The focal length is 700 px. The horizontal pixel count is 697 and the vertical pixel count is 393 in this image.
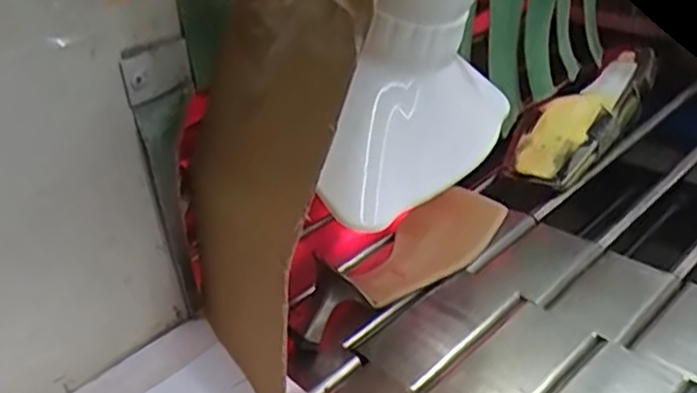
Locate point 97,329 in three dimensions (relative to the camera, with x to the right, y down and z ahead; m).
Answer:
(-0.151, 0.080, 0.418)

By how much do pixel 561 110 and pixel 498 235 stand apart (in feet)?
0.517

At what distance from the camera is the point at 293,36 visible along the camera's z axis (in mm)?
342

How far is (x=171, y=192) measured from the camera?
419 mm

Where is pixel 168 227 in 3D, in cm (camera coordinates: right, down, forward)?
(-11.1, 1.9, 42.9)

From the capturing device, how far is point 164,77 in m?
0.389

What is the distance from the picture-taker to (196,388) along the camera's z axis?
0.412 metres

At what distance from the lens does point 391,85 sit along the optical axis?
41.8 cm

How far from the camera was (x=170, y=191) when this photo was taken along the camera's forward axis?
0.419 m

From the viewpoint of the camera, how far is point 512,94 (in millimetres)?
663

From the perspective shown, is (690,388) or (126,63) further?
(690,388)

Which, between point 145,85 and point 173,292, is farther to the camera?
point 173,292

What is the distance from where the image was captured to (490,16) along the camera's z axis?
594 mm

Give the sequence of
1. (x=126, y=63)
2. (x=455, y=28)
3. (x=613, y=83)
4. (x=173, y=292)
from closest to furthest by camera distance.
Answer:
(x=126, y=63)
(x=455, y=28)
(x=173, y=292)
(x=613, y=83)

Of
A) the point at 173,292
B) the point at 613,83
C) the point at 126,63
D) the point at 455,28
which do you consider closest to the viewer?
the point at 126,63

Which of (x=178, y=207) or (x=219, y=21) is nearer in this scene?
(x=219, y=21)

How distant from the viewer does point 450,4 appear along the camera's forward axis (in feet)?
1.292

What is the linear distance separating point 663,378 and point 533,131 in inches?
11.08

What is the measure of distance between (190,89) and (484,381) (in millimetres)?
273

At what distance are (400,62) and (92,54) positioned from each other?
170 millimetres

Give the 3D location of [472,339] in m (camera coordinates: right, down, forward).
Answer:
(0.090, 0.104, 0.515)

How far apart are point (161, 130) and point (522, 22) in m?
0.381

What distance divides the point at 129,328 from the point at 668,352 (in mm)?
363
